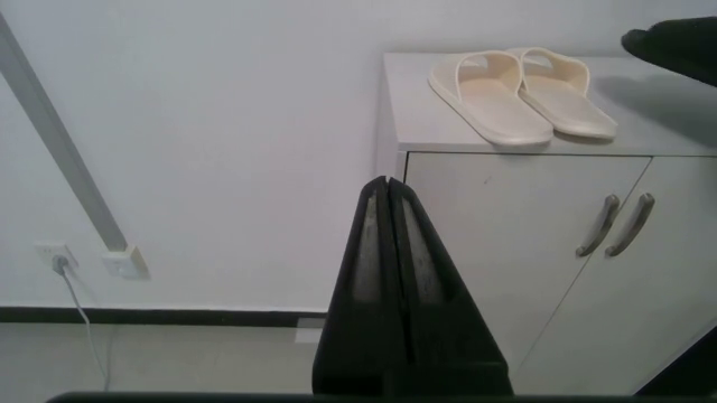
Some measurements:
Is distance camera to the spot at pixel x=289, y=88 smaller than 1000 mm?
yes
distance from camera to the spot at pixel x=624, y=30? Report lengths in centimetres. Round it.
49 cm
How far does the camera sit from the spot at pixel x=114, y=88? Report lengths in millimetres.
515 mm
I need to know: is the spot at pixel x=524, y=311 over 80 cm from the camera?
no
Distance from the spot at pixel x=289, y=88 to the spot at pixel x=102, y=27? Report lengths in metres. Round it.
0.25 m
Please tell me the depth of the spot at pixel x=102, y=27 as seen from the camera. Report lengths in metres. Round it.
0.47 m
